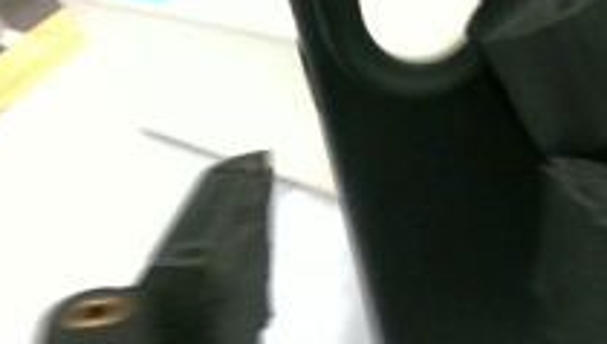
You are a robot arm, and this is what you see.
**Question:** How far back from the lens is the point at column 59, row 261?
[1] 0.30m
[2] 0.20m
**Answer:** [1] 0.30m

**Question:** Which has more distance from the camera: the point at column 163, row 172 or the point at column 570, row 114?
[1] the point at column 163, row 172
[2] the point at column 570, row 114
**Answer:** [1] the point at column 163, row 172

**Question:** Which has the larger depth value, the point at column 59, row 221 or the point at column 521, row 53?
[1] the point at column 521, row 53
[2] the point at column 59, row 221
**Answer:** [2] the point at column 59, row 221

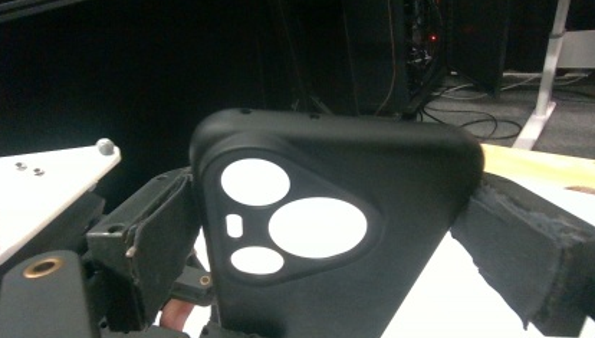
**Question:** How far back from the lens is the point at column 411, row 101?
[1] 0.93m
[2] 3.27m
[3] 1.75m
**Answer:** [3] 1.75m

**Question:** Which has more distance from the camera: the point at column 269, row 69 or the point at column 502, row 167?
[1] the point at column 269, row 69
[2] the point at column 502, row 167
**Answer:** [1] the point at column 269, row 69

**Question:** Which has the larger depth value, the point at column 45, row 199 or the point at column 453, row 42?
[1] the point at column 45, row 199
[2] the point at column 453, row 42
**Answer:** [2] the point at column 453, row 42

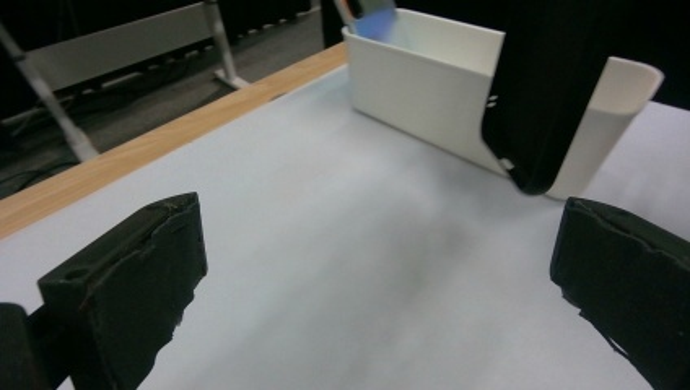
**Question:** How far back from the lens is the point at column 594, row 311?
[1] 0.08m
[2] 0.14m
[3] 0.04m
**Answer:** [1] 0.08m

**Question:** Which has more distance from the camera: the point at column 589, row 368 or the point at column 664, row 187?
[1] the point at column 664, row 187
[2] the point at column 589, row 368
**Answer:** [1] the point at column 664, row 187

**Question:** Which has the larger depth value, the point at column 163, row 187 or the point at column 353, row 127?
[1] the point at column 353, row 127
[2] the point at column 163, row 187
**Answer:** [1] the point at column 353, row 127

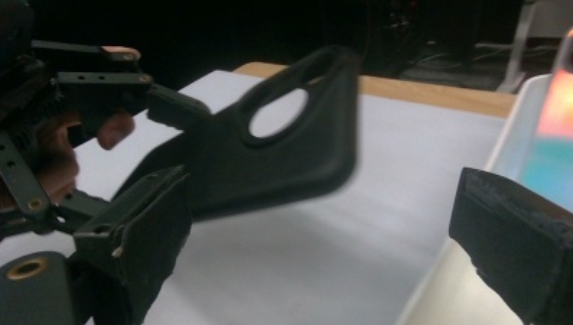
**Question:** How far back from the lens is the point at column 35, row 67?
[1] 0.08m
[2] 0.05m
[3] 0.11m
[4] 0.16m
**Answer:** [4] 0.16m

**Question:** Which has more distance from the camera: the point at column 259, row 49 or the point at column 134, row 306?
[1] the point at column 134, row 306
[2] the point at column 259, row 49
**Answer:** [2] the point at column 259, row 49

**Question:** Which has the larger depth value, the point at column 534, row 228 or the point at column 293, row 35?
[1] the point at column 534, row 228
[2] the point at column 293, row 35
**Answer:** [2] the point at column 293, row 35

